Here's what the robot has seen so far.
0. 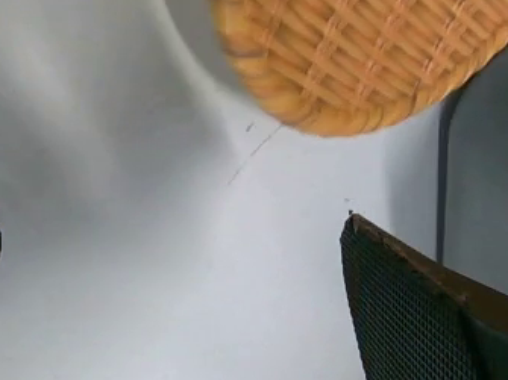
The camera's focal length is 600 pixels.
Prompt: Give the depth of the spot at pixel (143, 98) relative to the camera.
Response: I'd estimate 156 mm.

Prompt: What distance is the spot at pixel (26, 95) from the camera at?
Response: It's about 131 mm away.

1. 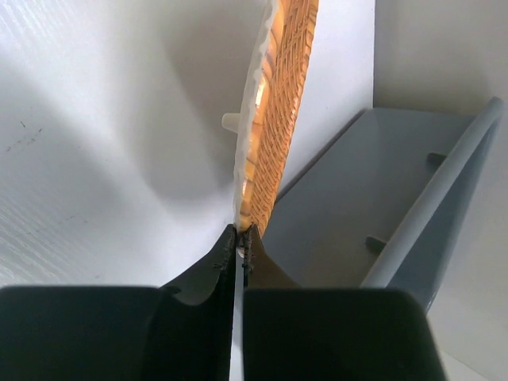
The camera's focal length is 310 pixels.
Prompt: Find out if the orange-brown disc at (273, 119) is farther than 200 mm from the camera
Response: No.

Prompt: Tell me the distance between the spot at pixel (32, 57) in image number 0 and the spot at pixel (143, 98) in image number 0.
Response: About 35 mm.

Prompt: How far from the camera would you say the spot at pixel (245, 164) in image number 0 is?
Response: Depth: 204 mm.

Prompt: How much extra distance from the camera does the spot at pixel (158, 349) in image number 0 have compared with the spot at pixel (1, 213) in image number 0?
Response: Around 95 mm deeper.

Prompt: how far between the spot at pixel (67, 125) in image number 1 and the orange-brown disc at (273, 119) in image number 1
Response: Close to 114 mm.

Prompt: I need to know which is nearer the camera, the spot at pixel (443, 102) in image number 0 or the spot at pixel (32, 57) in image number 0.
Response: The nearer one is the spot at pixel (32, 57) in image number 0.

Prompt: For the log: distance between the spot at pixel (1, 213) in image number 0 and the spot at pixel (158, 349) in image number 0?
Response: Estimated: 115 mm.

